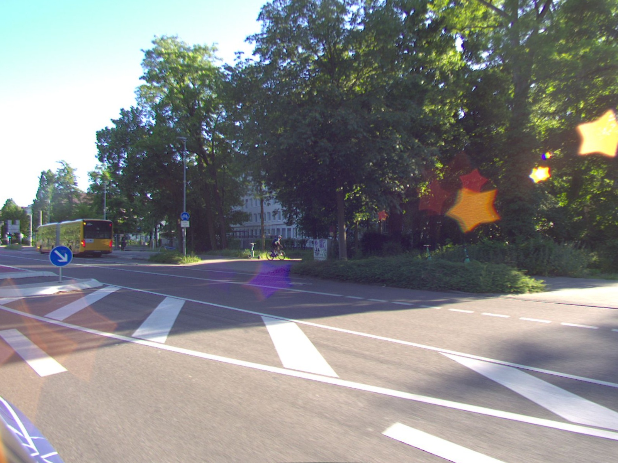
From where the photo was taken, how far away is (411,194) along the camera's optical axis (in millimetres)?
21987

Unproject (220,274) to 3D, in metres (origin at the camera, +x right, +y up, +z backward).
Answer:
(-4.09, -1.95, -17.99)

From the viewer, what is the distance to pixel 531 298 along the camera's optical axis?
10097 millimetres

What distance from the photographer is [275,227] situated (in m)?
73.7

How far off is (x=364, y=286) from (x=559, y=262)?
7783mm

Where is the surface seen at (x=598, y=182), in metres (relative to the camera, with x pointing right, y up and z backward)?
(15.50, 2.53, -20.07)

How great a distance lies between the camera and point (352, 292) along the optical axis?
11082mm

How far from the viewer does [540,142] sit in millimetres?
17189

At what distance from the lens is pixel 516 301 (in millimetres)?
9544

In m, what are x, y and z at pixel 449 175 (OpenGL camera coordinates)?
(8.09, 3.11, -21.81)

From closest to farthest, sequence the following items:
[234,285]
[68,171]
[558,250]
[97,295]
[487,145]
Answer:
1. [97,295]
2. [234,285]
3. [558,250]
4. [487,145]
5. [68,171]

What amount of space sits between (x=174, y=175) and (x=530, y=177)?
90.2 feet

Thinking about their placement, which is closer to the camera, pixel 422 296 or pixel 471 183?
pixel 422 296

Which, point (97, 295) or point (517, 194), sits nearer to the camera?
point (97, 295)

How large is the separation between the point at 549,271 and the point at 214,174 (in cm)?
2799

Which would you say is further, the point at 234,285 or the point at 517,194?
the point at 517,194

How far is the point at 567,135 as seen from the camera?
1688cm

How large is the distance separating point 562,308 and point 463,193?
53.0 feet

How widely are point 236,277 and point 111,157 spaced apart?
22693 millimetres

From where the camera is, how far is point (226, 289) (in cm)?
1170

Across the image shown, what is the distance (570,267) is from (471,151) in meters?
11.0

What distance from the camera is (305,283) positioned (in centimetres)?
1392

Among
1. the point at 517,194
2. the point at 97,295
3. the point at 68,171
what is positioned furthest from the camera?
the point at 68,171
